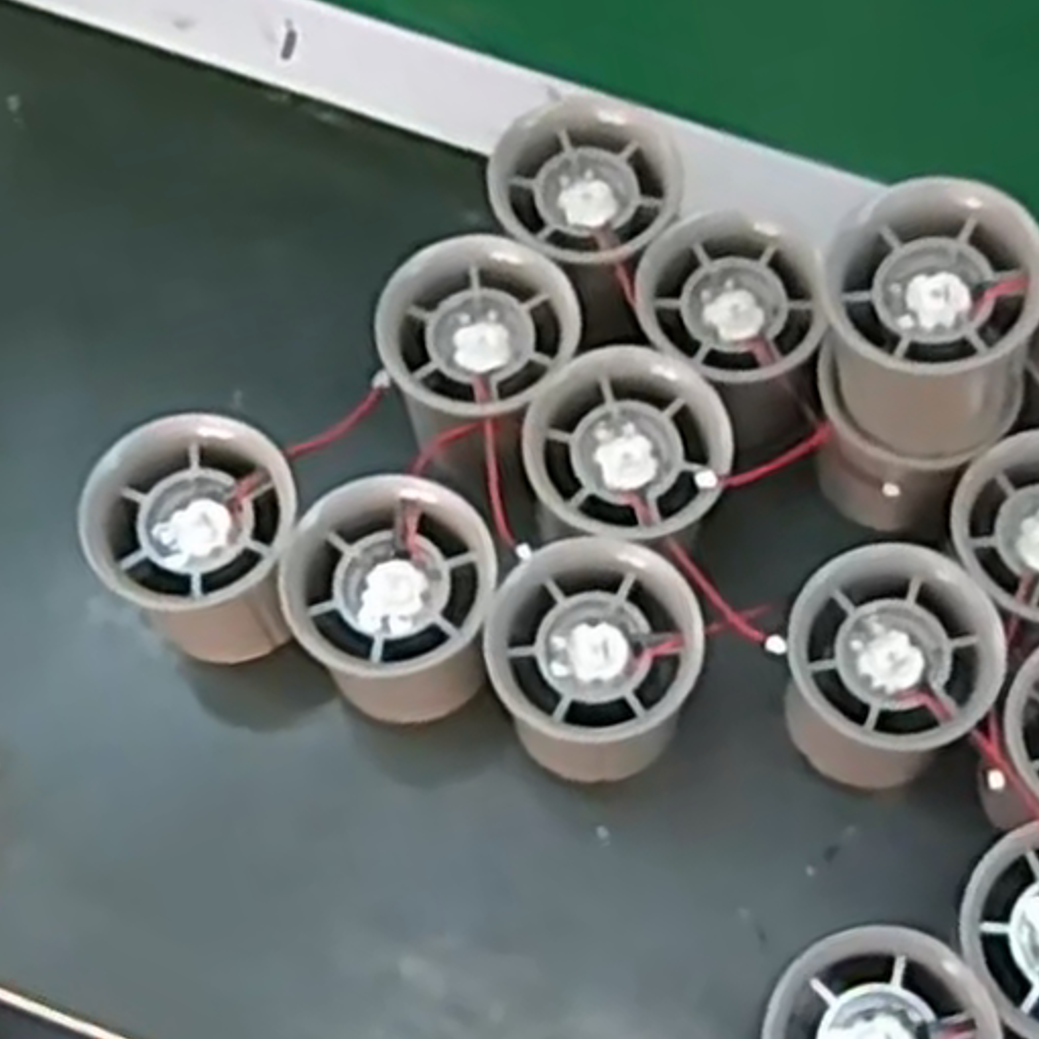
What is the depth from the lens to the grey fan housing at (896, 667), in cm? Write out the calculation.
Edges: (894, 543), (894, 789)
True span parallel to the image plane: about 6.9 cm
Span in pixels = 789 - 543 = 246 px
Focal length: about 1540 px
Depth = focal length * true span / span in pixels = 1540 * 6.9 / 246 = 43.2 cm
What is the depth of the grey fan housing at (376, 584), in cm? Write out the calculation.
Edges: (393, 473), (393, 726)
True span parallel to the image plane: about 7.1 cm
Span in pixels = 726 - 473 = 253 px
Depth = focal length * true span / span in pixels = 1540 * 7.1 / 253 = 43.2 cm
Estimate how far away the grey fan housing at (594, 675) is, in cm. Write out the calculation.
Edges: (594, 537), (594, 784)
True span parallel to the image plane: about 6.9 cm
Span in pixels = 784 - 537 = 247 px
Depth = focal length * true span / span in pixels = 1540 * 6.9 / 247 = 43.0 cm
